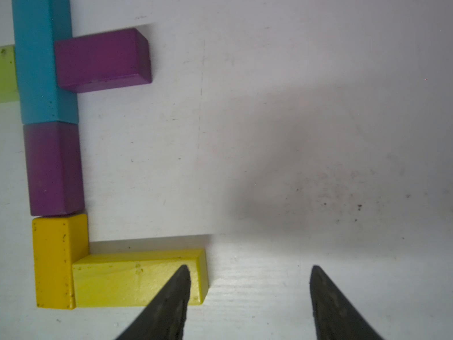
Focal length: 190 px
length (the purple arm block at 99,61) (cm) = 6
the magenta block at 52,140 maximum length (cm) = 6
